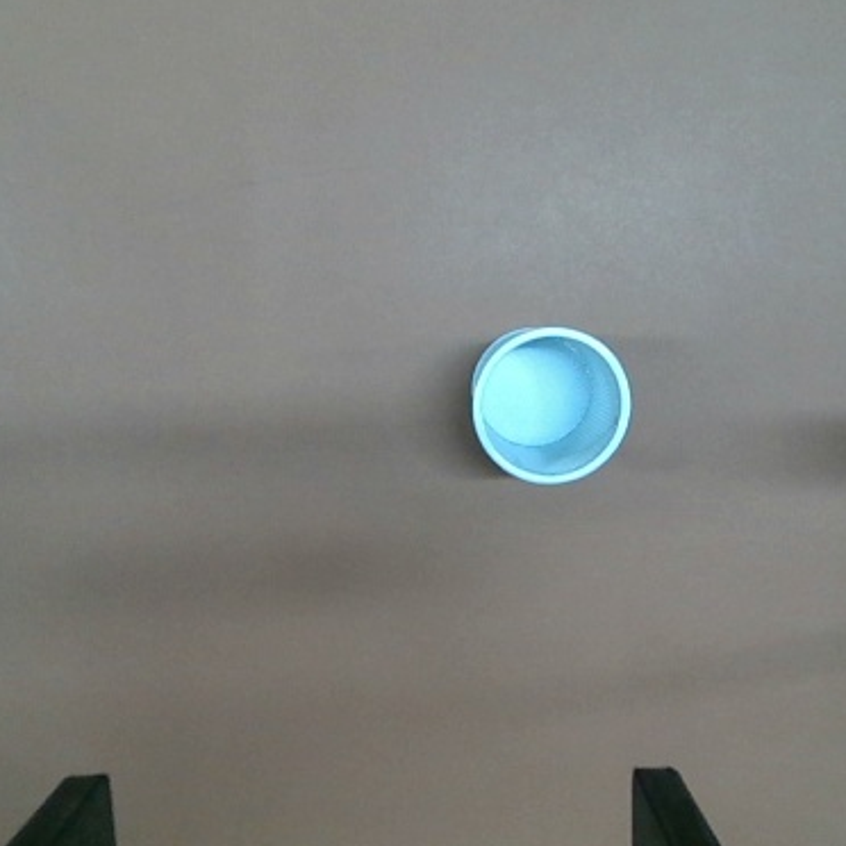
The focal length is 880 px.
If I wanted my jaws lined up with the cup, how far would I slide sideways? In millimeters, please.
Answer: I'd say 94 millimeters to the right.
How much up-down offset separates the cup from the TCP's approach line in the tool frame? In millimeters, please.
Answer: I'd say 59 millimeters up.
